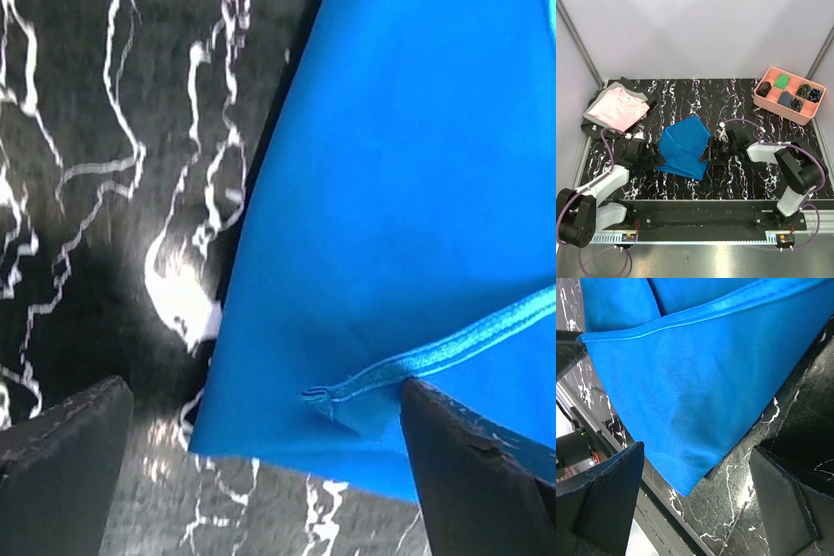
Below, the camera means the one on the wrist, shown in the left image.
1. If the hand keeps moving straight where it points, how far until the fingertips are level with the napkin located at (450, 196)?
Approximately 5.6cm.
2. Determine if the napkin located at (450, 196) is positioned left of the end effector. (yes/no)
No.
